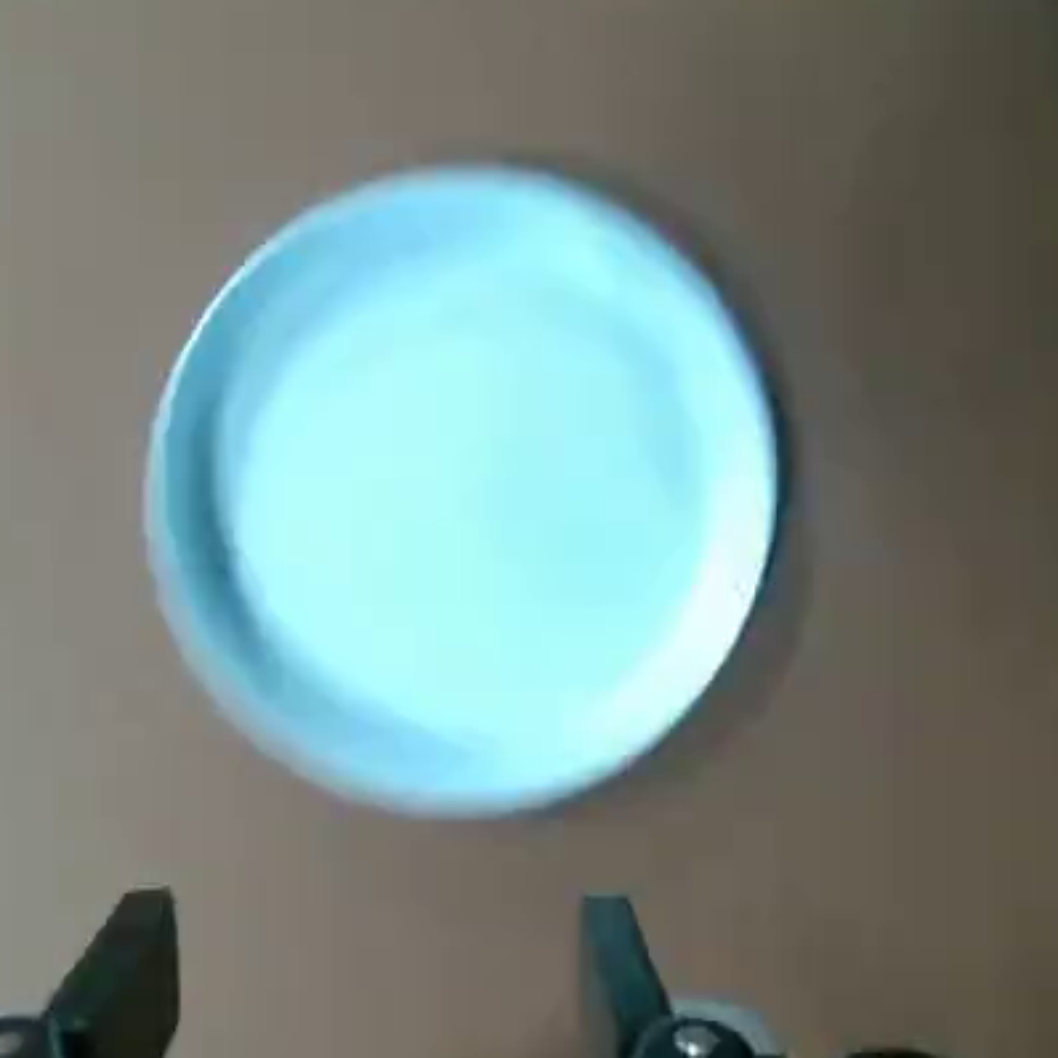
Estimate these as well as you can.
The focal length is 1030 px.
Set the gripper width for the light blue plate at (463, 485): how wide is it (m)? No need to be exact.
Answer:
0.19
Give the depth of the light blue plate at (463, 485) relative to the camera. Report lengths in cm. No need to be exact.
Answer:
32
